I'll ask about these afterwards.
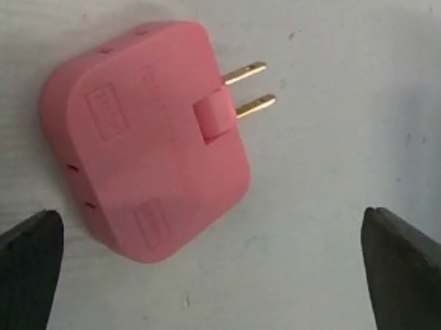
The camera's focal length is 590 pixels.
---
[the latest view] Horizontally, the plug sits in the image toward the left.
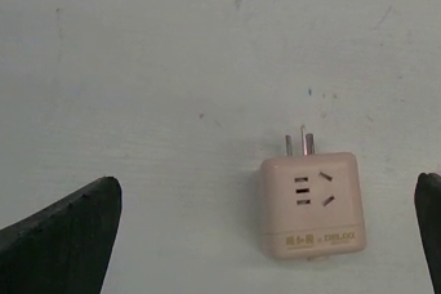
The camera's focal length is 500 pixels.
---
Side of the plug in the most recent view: right.
